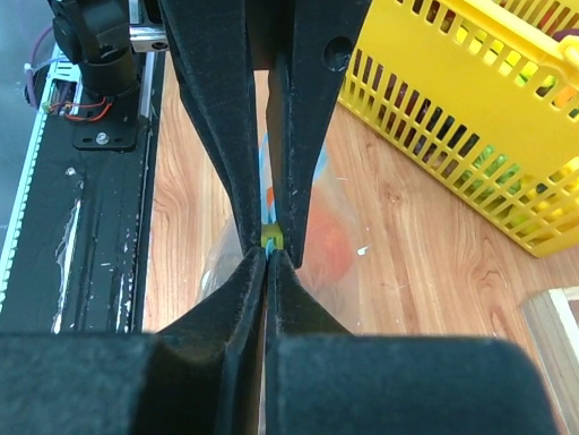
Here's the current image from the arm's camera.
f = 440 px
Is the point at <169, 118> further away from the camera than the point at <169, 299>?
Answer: yes
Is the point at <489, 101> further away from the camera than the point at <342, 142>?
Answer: no
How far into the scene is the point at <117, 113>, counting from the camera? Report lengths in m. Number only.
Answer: 0.521
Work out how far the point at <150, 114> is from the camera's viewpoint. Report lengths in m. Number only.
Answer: 0.535
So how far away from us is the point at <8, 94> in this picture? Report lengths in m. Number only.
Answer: 0.523
